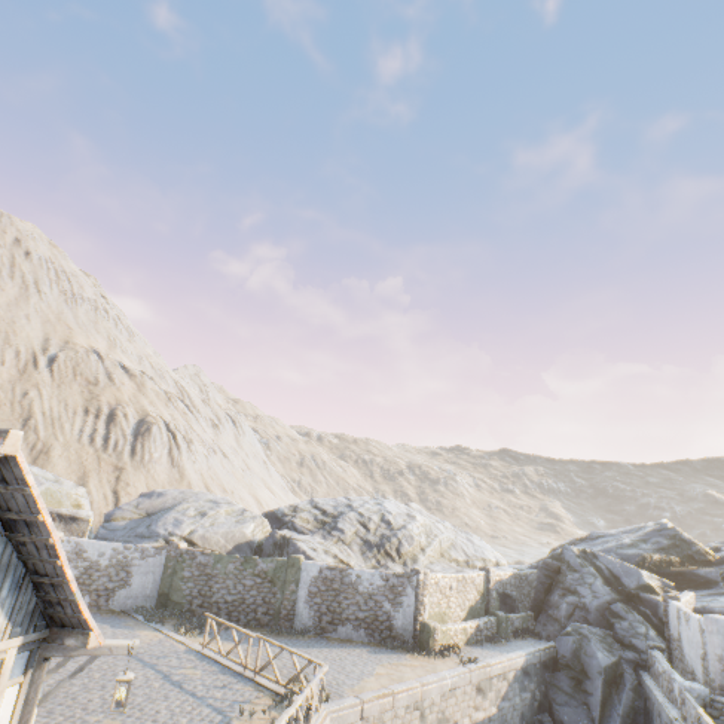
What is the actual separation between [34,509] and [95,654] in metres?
3.31

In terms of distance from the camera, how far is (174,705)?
13.6 metres

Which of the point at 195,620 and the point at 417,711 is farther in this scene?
the point at 195,620

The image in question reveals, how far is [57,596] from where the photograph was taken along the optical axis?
26.2 feet

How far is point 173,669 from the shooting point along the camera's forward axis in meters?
16.4

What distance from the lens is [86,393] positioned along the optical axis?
188 feet

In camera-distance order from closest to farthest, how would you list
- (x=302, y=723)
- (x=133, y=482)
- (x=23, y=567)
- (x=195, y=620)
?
1. (x=23, y=567)
2. (x=302, y=723)
3. (x=195, y=620)
4. (x=133, y=482)

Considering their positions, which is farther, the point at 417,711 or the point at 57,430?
the point at 57,430

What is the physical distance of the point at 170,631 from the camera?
68.0 feet

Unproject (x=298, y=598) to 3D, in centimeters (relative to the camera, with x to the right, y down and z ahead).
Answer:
(-294, 1111, 2283)

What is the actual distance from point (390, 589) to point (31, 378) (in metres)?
50.0

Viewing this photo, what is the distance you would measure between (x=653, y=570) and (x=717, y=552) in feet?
25.7

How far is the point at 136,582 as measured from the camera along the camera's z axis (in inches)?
953

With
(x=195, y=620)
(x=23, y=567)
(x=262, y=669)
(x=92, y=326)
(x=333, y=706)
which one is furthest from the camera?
(x=92, y=326)

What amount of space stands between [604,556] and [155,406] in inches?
2134

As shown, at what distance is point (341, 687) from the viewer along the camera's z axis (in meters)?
15.9

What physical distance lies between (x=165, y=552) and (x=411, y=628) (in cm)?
1267

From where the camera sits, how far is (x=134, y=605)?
78.5ft

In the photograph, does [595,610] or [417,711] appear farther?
[595,610]

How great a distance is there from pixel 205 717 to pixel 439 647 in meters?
11.1

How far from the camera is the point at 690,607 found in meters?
23.8

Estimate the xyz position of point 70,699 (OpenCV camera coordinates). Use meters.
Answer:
(-7.85, 9.13, 13.50)

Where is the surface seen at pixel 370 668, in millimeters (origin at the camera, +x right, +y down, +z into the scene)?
(385, 11468, 18143)
